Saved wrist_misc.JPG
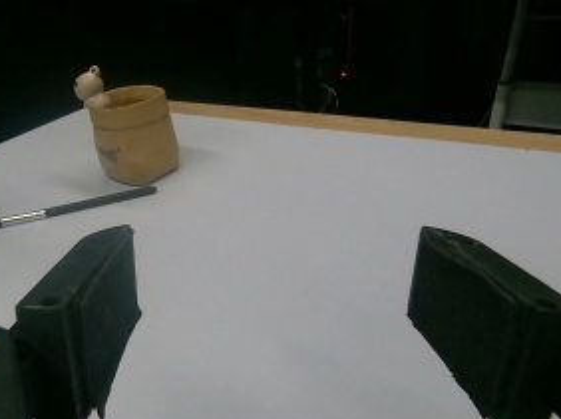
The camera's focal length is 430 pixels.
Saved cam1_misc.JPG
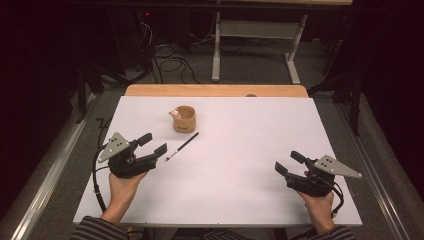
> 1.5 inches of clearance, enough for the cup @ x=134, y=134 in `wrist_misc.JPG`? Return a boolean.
False
